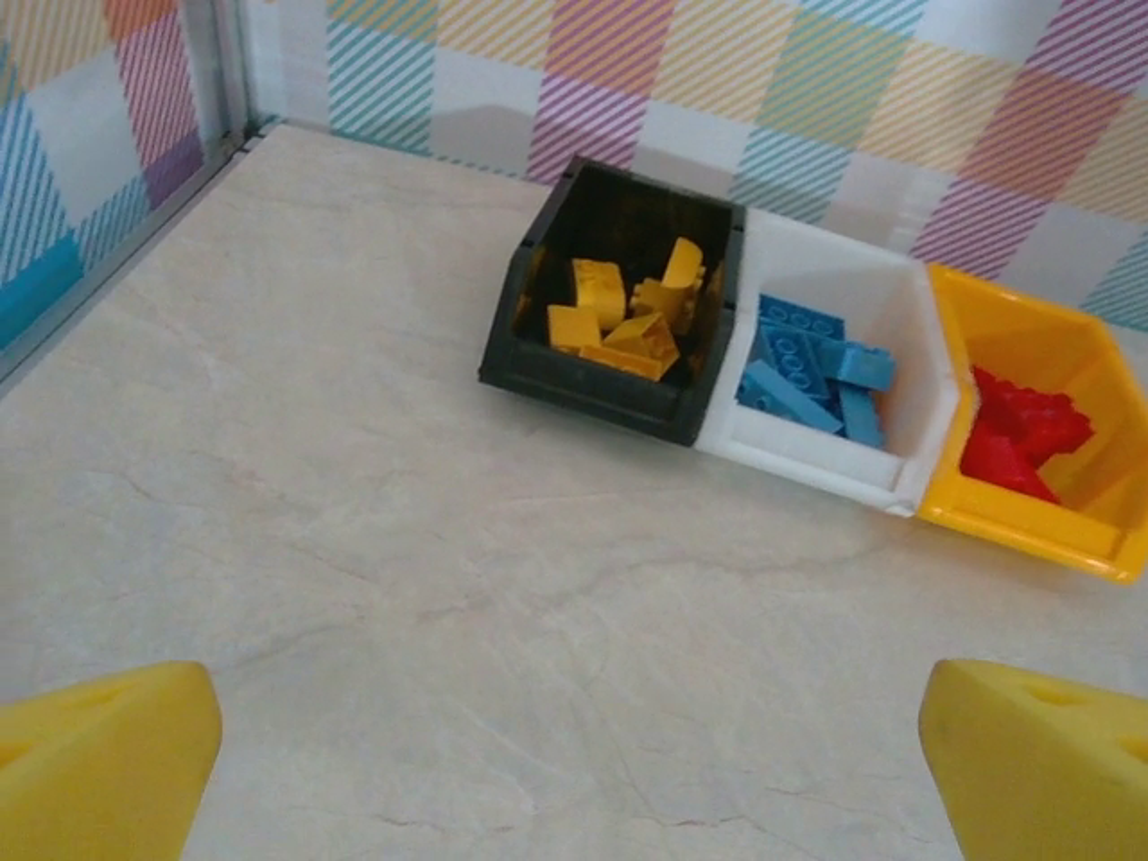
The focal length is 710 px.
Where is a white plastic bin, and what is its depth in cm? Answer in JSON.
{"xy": [858, 282], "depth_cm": 46.8}
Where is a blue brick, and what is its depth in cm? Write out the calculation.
Position in the image: (851, 363)
Endpoints: (819, 356), (894, 373)
Span in pixels = sqrt((894 - 819)^2 + (373 - 356)^2) = 77 px
Actual span: about 4.5 cm
Depth = focal length * actual span / span in pixels = 710 * 4.5 / 77 = 41.5 cm
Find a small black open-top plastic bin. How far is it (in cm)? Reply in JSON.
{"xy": [603, 214], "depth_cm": 47.7}
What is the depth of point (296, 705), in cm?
26.8
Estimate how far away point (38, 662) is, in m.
0.261
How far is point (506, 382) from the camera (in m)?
0.375
